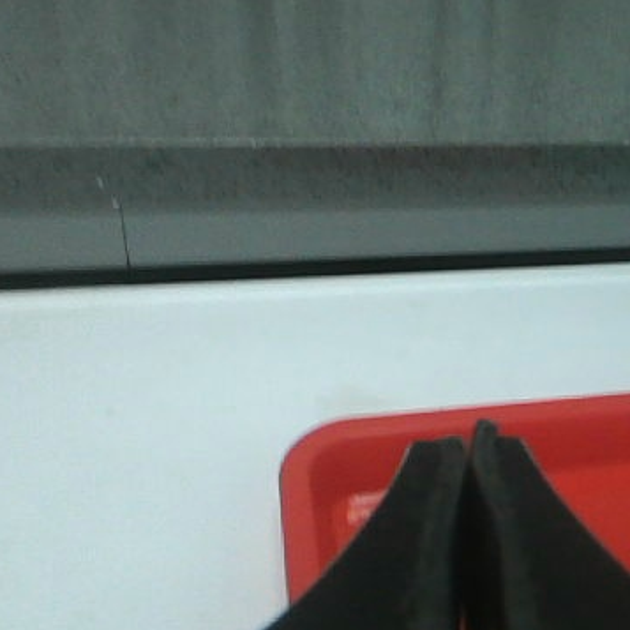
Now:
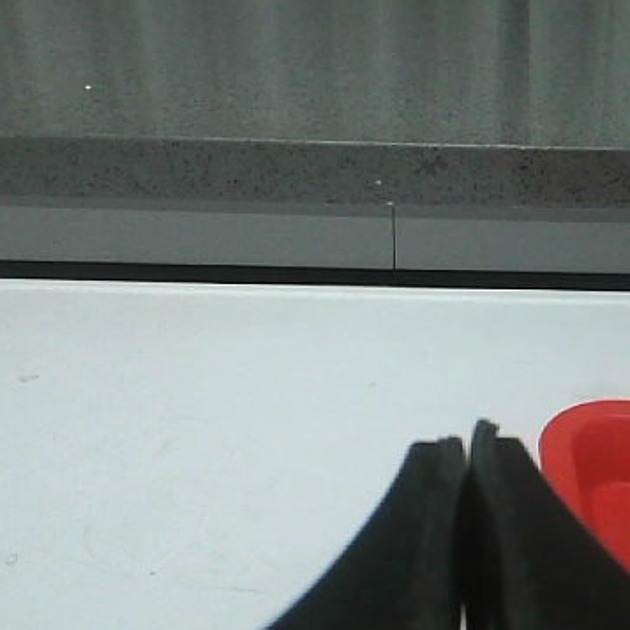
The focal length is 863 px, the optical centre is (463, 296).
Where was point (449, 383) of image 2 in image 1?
[190, 397]
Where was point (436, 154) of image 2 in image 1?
[161, 153]
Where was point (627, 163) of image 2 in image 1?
[359, 157]
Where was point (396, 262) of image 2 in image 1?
[129, 259]
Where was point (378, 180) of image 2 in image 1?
[99, 181]
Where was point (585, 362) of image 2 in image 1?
[327, 359]
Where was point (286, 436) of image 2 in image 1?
[15, 480]
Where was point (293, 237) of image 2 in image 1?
[9, 238]
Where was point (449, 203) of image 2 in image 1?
[180, 201]
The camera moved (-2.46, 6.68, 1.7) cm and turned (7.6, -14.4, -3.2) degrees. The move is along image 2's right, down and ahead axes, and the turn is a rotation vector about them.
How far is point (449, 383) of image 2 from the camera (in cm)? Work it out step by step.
Match in image 1: (190, 397)
Lens distortion: small
With the camera's turn undone = (190, 397) rotated by (-7.6, 14.4, 3.2) degrees = (404, 499)
Parallax in y = 499 − 383 = 116 px
Pixels from centre = 499 − 296 = 203 px
Depth = (focal length × move down − pixels from centre × move ahead) / parallax = (863 × 6.68 − 203 × 1.7) / 116 = (5764.84 − 345.1) / 116 = 5419.74 / 116 = 46.7 cm
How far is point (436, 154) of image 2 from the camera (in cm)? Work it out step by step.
Match in image 1: (161, 153)
Lens distortion: small
With the camera's turn undone = (161, 153) rotated by (-7.6, 14.4, 3.2) degrees = (396, 264)
Parallax in y = 264 − 154 = 110 px
Pixels from centre = 264 − 296 = -32 px
Depth = (focal length × move down − pixels from centre × move ahead) / parallax = (863 × 6.68 − (-32) × 1.7) / 110 = (5764.84 − (-54.4)) / 110 = 5819.24 / 110 = 52.9 cm
